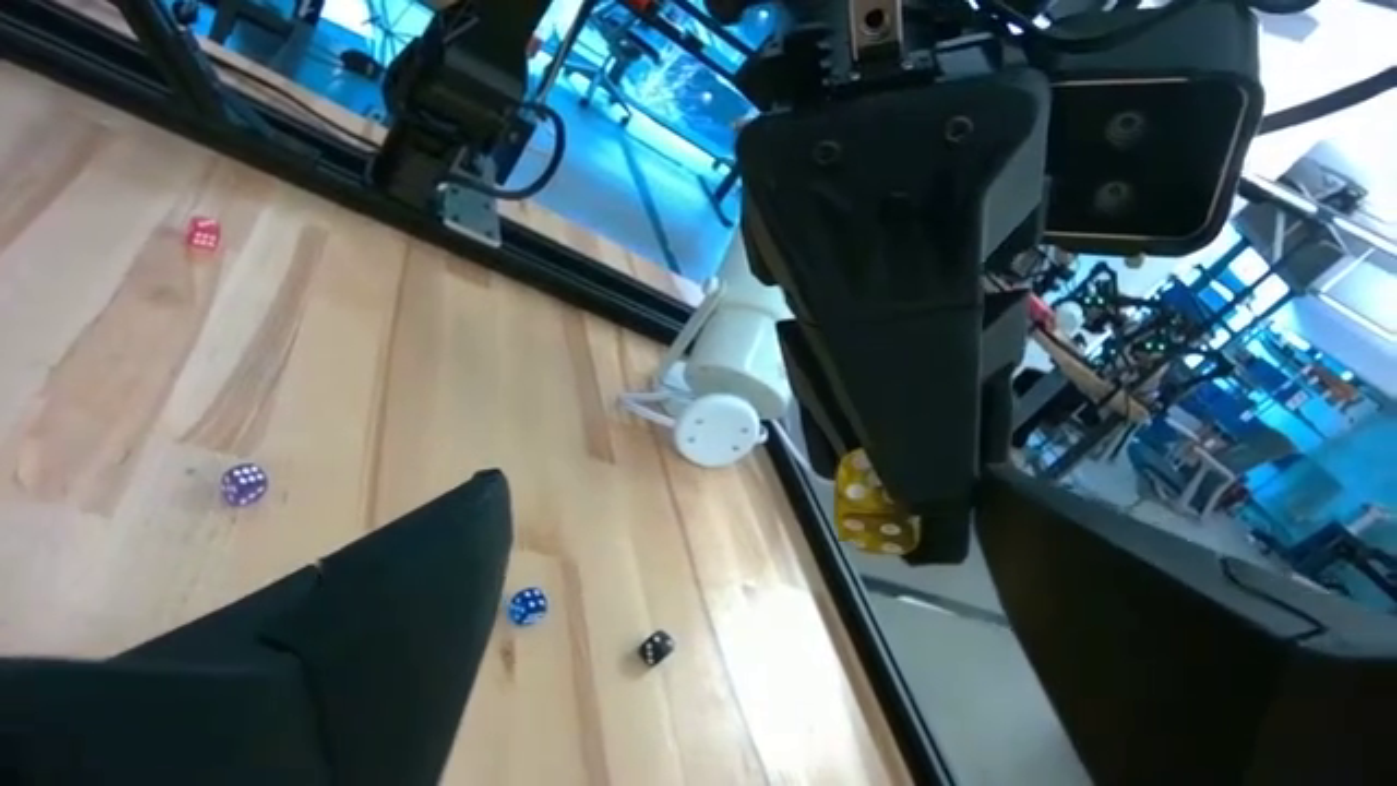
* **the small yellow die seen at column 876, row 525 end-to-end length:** 17 millimetres
